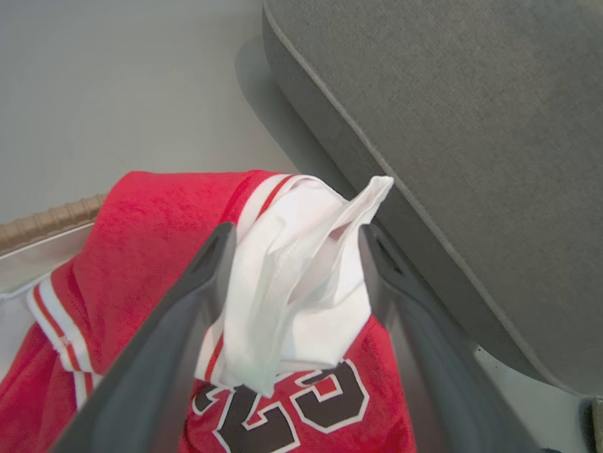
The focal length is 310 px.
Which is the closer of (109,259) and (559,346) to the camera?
(109,259)

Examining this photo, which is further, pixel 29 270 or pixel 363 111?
pixel 363 111

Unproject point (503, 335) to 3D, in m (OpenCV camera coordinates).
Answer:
(0.200, 0.108, 0.309)

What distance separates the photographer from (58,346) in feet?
0.464

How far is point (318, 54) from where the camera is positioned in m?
0.289

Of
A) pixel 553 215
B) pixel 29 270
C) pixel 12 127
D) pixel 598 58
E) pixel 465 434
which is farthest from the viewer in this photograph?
pixel 12 127

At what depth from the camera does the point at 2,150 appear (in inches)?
9.76

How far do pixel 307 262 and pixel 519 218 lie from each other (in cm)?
20.0

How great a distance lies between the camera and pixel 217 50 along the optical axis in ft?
1.348

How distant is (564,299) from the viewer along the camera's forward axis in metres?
0.248

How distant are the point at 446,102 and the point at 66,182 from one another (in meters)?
0.334

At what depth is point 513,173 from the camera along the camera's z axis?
9.07 inches

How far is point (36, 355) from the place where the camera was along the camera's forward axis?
14.3 cm

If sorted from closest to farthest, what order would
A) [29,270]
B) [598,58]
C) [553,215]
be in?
[29,270]
[598,58]
[553,215]

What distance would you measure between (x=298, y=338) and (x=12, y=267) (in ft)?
0.435

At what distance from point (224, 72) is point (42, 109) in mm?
218

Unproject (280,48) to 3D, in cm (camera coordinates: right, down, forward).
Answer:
(-2.2, -19.1, 31.9)

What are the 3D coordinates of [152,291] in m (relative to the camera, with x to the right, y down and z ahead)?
(-0.070, 0.031, 0.141)

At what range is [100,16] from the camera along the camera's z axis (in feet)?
1.116

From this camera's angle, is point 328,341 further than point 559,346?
No

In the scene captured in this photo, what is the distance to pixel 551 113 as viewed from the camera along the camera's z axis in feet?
0.658

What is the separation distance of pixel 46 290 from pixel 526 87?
12.06 inches

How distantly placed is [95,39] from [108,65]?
4.0cm
